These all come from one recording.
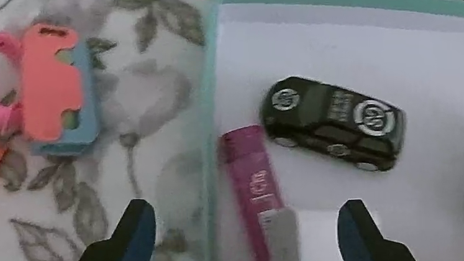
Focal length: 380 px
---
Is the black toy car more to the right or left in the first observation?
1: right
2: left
1
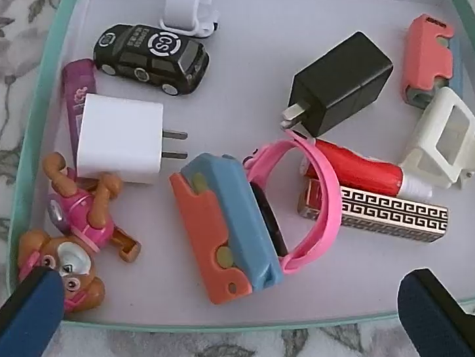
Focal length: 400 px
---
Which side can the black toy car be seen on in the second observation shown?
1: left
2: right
1
